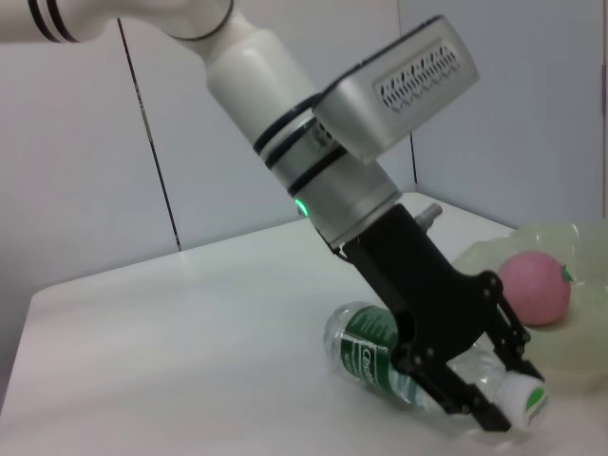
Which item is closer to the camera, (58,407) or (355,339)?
(355,339)

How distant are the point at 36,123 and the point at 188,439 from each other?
0.512m

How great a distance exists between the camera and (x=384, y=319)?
0.436 metres

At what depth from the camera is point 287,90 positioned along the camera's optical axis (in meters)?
0.352

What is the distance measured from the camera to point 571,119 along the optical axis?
598 mm

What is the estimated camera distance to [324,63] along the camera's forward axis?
0.858 m

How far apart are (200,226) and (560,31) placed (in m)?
0.547

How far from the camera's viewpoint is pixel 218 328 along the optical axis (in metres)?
0.614

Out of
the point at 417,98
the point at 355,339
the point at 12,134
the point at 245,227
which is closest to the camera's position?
the point at 417,98

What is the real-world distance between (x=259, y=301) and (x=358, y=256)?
33.1 cm

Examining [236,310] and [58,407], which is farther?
[236,310]

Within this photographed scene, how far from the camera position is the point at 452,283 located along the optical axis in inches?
13.52

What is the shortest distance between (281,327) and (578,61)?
394 millimetres

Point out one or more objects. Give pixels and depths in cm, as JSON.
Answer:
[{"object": "peach", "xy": [534, 288], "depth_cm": 48.6}]

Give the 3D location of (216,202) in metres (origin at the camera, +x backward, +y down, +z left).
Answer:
(-0.873, -0.041, 0.143)

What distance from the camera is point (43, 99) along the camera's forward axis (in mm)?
756

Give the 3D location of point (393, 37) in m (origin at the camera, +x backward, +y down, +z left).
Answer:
(-0.882, -0.293, -0.127)

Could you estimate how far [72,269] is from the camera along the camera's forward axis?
0.829m
